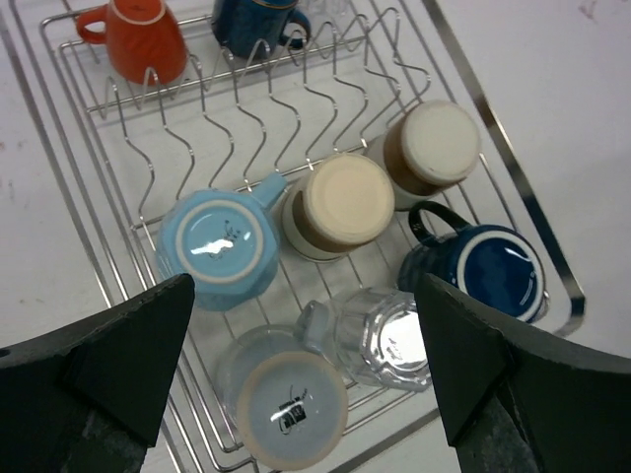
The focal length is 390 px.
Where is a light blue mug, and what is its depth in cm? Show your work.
Position in the image: (218, 236)
Endpoints: (158, 232), (278, 245)
Span in pixels = sqrt((278 - 158)**2 + (245 - 232)**2) = 121 px
Physical span ~ 6.6 cm
Depth = focal length * physical span / span in pixels = 390 * 6.6 / 121 = 21.3 cm
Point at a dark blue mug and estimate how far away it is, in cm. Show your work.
Position in the image: (489, 261)
Endpoints: (418, 246), (543, 277)
Span in pixels = sqrt((543 - 418)**2 + (277 - 246)**2) = 129 px
Physical span ~ 9.8 cm
Depth = focal length * physical span / span in pixels = 390 * 9.8 / 129 = 29.6 cm
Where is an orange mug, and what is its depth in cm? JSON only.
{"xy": [141, 36], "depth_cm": 28.8}
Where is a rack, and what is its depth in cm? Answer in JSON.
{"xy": [240, 120], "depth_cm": 36.8}
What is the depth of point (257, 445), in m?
0.209
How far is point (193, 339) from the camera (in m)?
0.324
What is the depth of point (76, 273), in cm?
31.4
